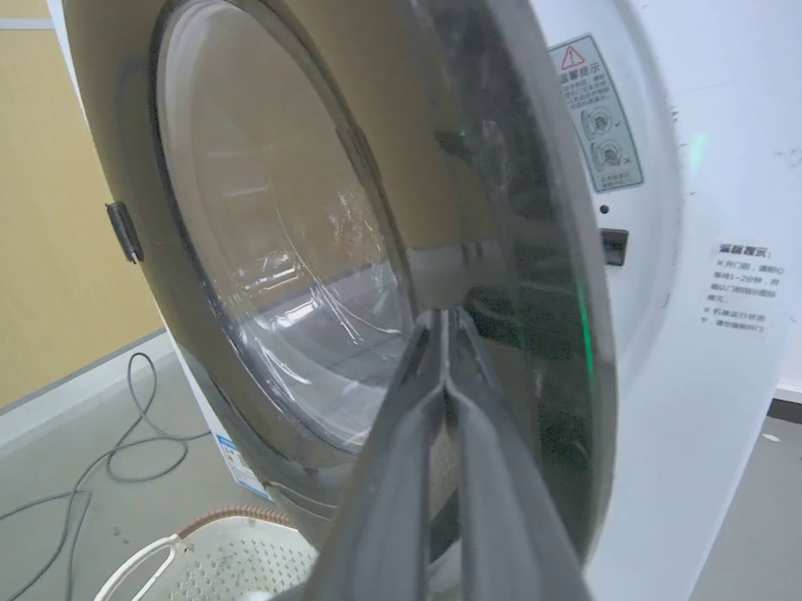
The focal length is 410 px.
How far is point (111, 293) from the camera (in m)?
0.938
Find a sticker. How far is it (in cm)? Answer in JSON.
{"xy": [591, 93], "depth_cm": 21.0}
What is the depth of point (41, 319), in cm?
82.6
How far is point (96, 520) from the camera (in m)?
0.651
